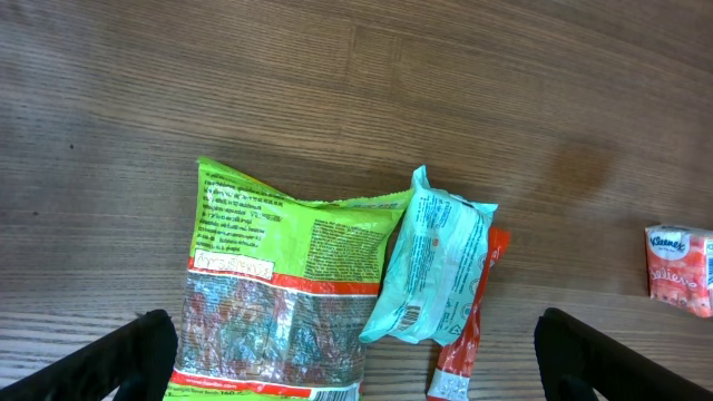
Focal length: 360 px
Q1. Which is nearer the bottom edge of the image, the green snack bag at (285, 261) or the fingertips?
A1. The fingertips

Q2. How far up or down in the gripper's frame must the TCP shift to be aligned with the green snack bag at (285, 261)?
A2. Down 6.3cm

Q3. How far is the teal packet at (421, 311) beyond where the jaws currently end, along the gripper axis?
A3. Roughly 11.9cm

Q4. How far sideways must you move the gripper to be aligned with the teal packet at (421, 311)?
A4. Right 4.4cm

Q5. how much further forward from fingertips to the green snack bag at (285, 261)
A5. Roughly 11.9cm

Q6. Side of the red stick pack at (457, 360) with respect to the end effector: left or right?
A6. Right

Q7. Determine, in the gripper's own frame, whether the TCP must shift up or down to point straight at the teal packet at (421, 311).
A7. Down

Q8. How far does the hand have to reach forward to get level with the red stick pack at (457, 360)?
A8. Roughly 12.9cm

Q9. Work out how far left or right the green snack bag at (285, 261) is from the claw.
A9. Left 4.5cm

